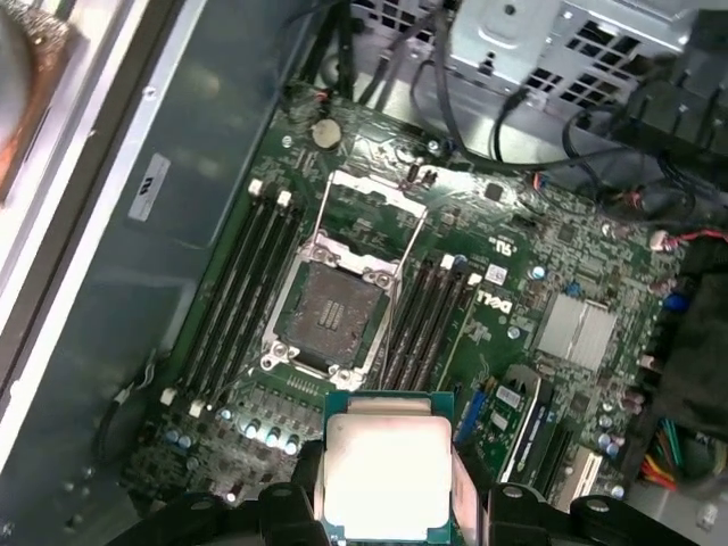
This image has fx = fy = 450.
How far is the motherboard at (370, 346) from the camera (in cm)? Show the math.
Real size: about 30.4 cm
Endpoints: (201, 283), (623, 442)
Size in pixels = sqrt((623 - 201)^2 + (442 - 283)^2) = 451 px
Depth = focal length * real size / size in pixels = 450 * 30.4 / 451 = 30.3 cm
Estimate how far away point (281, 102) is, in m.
0.311
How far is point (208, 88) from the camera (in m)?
0.213
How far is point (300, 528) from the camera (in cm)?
9.1
